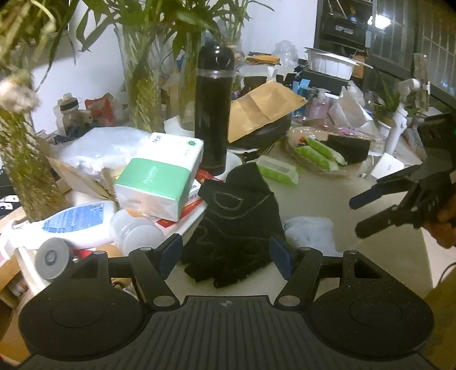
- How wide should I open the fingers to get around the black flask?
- 6.2 centimetres
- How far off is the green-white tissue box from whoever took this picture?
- 26.2 centimetres
